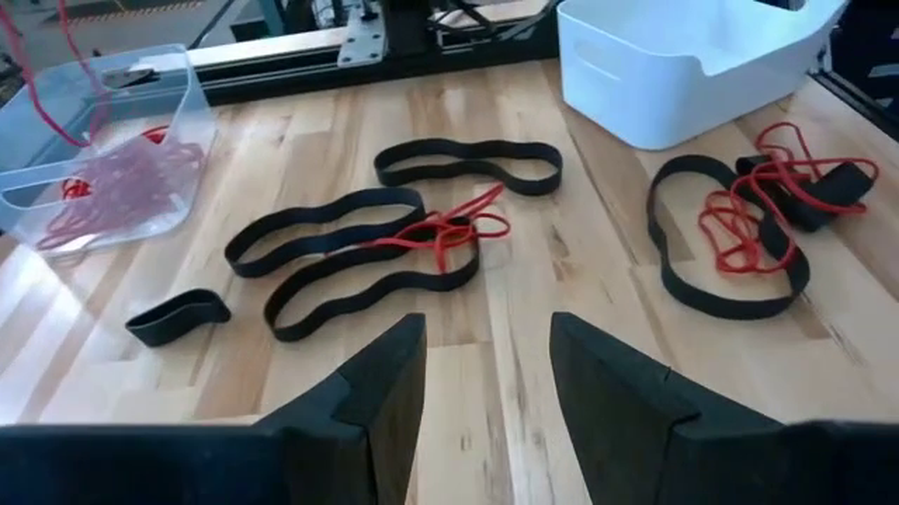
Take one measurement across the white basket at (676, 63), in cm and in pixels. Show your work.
Actual size: about 19.7 cm
Opposite edges: (562, 75), (804, 75)
Apparent size = 804 - 562 = 242 px
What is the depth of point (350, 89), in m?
0.50
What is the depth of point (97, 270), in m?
0.34
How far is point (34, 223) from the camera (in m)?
0.33
